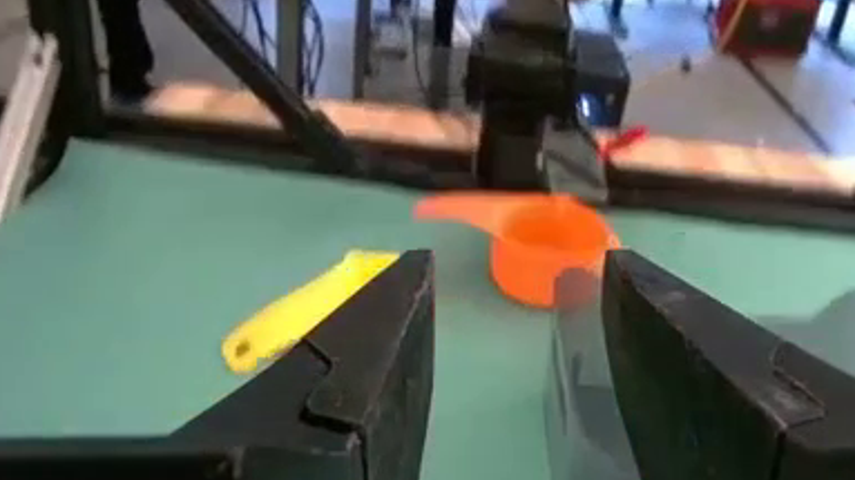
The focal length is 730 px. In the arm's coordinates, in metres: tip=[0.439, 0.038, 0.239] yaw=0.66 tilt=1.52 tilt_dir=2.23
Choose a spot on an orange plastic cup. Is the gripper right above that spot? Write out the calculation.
Orange plastic cup: at (552, 237)
Going straight down, the gripper lands: below the image
Error right in the image ≈ 0.070 m
Error up in the image ≈ 0.349 m
Image right, in the arm's axes = (cos(yaw), sin(yaw)) = (cos(0.66), sin(0.66)) = (0.790, 0.613)
Image up, in the arm's axes = (-sin(yaw), cos(yaw)) = (-0.613, 0.790)
Move = error right × image right + error up × image up = 0.070 × (0.790, 0.613) + 0.349 × (-0.613, 0.790) = (-0.159, 0.319) m
Target = tip + move = (0.439, 0.038) + (-0.159, 0.319) = (0.280, 0.357) m
Length of the move = √((-0.159)² + 0.319²) = 0.356 m
Lined up (within 0.02 m)? 0.356 ≥ 0.02, so no
